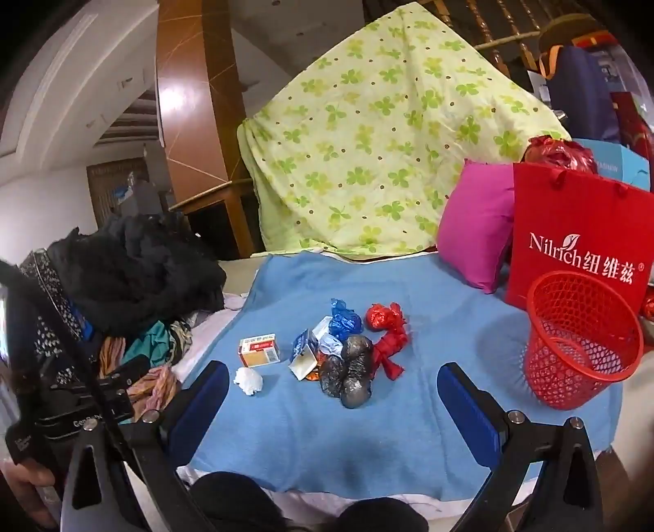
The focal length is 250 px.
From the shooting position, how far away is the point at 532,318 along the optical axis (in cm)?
25.7

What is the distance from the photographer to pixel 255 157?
1100 mm

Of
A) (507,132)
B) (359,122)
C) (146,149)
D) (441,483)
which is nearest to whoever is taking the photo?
(441,483)

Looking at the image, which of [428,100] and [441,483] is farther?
[428,100]

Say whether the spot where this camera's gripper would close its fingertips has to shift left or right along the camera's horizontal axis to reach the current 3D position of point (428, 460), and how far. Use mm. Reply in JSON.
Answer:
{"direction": "right", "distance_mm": 128}

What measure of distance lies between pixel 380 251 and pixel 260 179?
0.71 metres

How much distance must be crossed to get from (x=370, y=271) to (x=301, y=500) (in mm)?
723

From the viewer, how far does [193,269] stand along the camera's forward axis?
2.298 ft

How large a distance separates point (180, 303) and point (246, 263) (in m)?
0.40

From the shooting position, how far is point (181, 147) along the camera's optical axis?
993 mm

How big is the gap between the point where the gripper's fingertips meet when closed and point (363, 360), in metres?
0.27

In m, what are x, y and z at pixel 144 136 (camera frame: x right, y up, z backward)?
(-3.546, 2.874, -3.094)

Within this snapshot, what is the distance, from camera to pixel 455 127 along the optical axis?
704mm

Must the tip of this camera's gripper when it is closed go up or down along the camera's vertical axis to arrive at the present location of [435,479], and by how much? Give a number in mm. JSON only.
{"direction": "down", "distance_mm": 214}

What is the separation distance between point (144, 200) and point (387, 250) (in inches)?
177.67

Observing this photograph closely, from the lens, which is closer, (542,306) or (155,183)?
(542,306)

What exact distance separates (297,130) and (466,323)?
114.4cm

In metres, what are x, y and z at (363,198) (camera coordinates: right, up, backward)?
(0.148, 0.423, -1.119)

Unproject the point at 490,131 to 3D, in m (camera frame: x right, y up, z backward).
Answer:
(0.523, 0.516, -0.585)

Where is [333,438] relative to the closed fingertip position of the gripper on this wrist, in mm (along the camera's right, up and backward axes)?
(2, -186, -198)

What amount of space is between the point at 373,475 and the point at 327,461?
0.07m

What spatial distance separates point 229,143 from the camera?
3.427ft

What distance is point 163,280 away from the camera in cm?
71.1

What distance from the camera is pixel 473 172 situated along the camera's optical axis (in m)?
0.65

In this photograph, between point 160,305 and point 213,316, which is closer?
point 160,305

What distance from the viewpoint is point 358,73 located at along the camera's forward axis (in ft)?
2.96

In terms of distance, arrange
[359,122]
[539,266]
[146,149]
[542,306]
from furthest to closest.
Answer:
[146,149] → [359,122] → [539,266] → [542,306]
